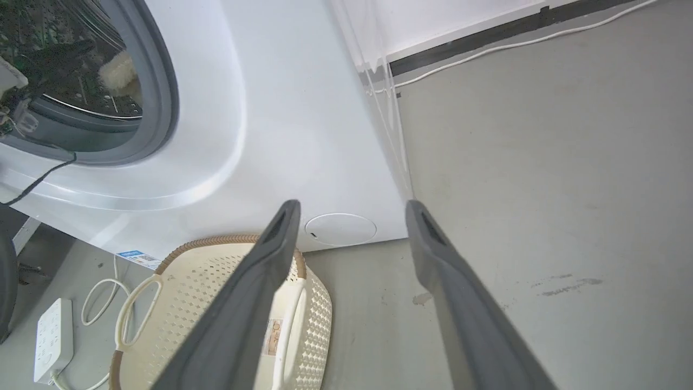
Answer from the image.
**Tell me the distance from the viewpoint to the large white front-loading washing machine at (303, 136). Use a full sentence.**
The z-distance from the camera to the large white front-loading washing machine at (303, 136) is 263 millimeters.

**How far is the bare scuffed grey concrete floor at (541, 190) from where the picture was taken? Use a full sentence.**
The distance from the camera to the bare scuffed grey concrete floor at (541, 190) is 432 millimeters.

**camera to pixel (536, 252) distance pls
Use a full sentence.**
The range from the camera to pixel (536, 252) is 384 millimeters.

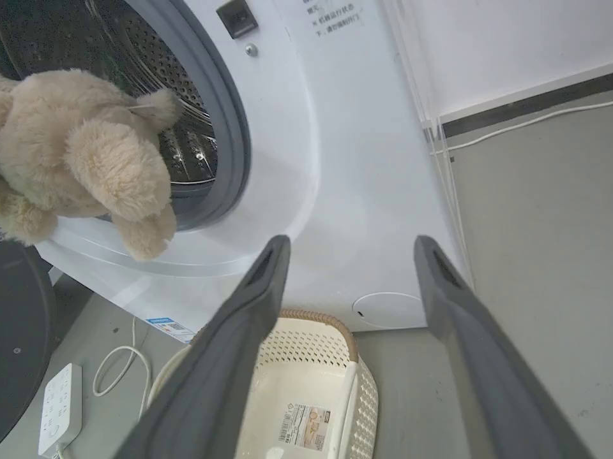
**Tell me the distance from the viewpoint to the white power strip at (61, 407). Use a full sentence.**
The z-distance from the camera to the white power strip at (61, 407) is 775 millimeters.

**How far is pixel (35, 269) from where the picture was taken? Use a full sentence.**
The distance from the camera to pixel (35, 269) is 447 millimeters.

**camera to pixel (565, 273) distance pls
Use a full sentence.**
The range from the camera to pixel (565, 273) is 434 millimeters.

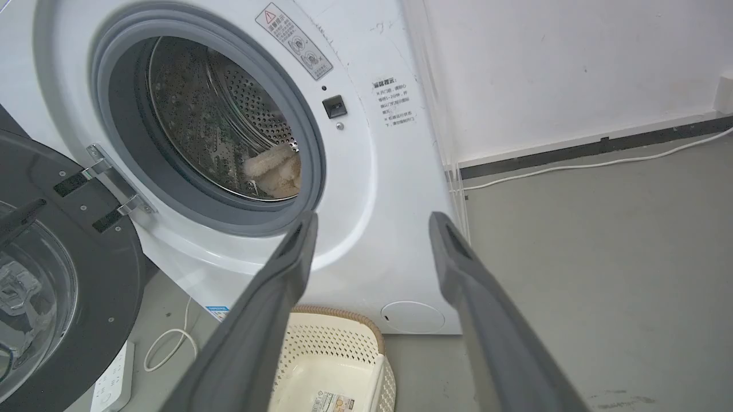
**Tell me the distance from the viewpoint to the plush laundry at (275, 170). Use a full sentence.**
The z-distance from the camera to the plush laundry at (275, 170) is 581 millimeters.

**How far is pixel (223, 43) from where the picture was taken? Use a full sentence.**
The distance from the camera to pixel (223, 43) is 284 millimeters.

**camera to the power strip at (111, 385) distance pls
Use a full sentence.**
The range from the camera to the power strip at (111, 385) is 700 millimeters.

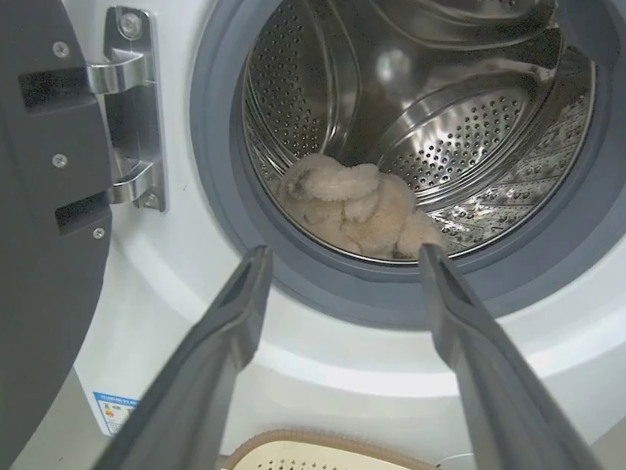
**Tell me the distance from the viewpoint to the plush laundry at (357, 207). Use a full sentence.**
The z-distance from the camera to the plush laundry at (357, 207) is 467 millimeters.

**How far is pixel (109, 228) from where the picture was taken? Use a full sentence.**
The distance from the camera to pixel (109, 228) is 254 millimeters.

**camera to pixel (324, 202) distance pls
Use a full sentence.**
The range from the camera to pixel (324, 202) is 460 millimeters.

